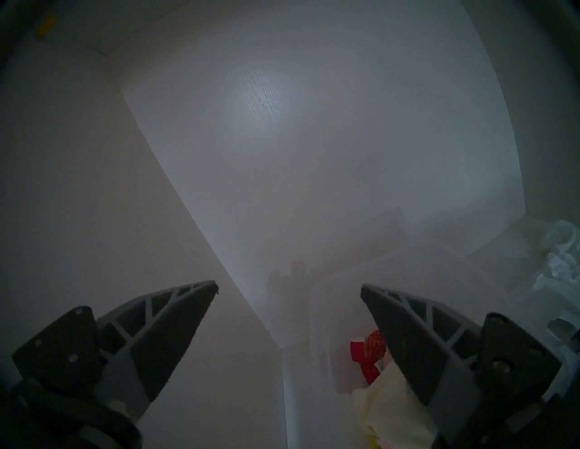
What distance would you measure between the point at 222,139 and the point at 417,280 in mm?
671

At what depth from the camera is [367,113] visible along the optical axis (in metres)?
0.500

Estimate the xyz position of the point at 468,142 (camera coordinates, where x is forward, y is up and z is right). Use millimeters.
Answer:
(537, 226, 500)

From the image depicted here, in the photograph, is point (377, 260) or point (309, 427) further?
point (377, 260)

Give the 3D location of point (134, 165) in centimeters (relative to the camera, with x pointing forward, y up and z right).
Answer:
(39.0, 11.0, -29.6)

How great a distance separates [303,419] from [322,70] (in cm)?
79.0

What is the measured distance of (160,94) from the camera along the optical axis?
0.446 m

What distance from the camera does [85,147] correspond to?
0.917 ft

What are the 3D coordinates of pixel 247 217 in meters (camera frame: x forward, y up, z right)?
(0.541, 0.016, -0.102)

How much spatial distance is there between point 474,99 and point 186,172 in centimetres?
79.0

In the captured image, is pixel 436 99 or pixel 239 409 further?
pixel 436 99

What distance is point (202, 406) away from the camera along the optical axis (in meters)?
0.272

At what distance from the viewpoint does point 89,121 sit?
302 millimetres

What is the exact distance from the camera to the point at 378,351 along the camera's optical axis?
1.501ft

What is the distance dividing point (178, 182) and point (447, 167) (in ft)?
2.281

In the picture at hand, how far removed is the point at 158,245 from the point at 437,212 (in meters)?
0.684

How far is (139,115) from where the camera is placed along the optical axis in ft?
1.482

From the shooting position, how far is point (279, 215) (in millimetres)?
547

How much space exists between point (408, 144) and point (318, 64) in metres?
0.290

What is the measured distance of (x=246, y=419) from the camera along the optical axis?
339mm

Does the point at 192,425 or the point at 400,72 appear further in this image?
the point at 400,72

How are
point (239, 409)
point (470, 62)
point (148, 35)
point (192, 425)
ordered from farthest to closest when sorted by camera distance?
point (470, 62) > point (148, 35) > point (239, 409) > point (192, 425)

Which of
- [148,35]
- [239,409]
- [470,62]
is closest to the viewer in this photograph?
[239,409]
